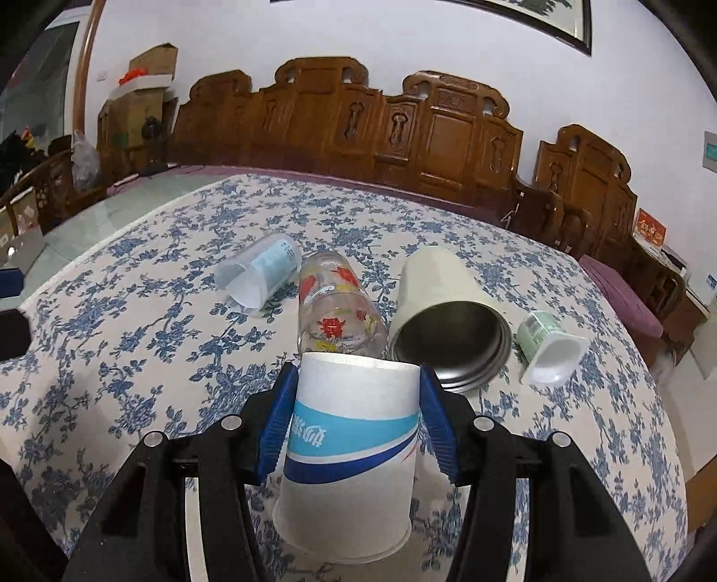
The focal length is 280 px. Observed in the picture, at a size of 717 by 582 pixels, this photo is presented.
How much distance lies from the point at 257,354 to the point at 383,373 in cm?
15.3

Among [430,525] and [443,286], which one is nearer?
[430,525]

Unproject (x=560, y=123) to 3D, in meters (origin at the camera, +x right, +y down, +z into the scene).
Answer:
(1.011, -0.886, 0.869)

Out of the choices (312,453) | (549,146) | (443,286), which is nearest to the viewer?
(312,453)

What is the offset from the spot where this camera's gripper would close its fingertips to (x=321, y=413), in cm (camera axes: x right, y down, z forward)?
(-1.4, 0.3, -3.7)

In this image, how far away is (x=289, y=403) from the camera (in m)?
0.10

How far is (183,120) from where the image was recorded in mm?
1283

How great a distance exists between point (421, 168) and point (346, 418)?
128.4cm

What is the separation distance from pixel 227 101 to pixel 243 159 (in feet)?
1.44

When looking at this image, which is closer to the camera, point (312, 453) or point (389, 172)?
point (312, 453)

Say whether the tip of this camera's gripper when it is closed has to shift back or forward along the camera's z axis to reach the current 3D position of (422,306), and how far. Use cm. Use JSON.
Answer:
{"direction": "forward", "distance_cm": 3.8}

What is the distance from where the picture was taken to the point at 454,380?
0.678 feet

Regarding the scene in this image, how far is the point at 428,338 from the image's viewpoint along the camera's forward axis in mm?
217

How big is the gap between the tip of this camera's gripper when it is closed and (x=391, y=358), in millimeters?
65

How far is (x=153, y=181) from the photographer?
66.6 cm

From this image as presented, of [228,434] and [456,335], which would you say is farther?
[456,335]

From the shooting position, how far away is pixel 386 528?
0.08m

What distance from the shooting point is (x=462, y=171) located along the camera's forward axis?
1.11 m

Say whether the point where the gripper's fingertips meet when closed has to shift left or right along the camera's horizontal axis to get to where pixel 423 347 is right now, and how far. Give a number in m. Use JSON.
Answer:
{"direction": "right", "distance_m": 0.052}

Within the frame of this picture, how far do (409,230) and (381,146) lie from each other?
2.971ft

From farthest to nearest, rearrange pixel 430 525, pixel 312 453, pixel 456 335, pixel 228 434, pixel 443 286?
pixel 456 335 → pixel 443 286 → pixel 430 525 → pixel 312 453 → pixel 228 434

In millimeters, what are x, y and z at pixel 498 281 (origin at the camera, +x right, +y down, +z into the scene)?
(216, -31, 383)

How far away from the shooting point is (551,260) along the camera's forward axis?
0.52 meters

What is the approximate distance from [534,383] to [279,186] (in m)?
0.64

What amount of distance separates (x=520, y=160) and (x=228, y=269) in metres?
1.40

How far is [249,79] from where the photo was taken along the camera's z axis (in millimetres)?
1124

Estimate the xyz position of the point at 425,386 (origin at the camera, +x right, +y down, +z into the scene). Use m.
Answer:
(0.027, 0.033, 0.102)
